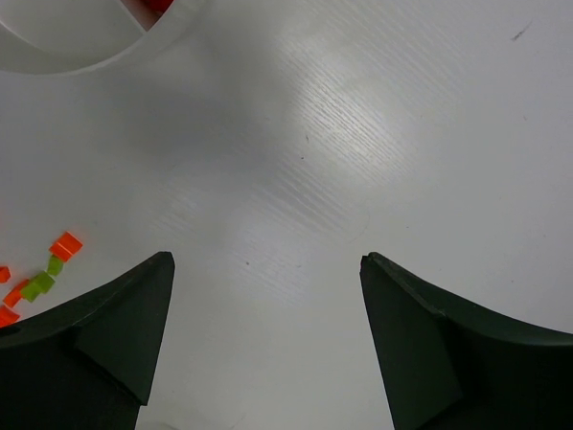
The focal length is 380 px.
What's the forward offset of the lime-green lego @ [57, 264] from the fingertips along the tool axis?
About 7.1 centimeters along the axis.
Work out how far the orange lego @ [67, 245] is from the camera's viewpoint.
Approximately 28.0 centimeters.
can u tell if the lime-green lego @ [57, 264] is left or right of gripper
Left for the lime-green lego @ [57, 264].
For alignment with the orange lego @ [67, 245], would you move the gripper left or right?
The answer is left.
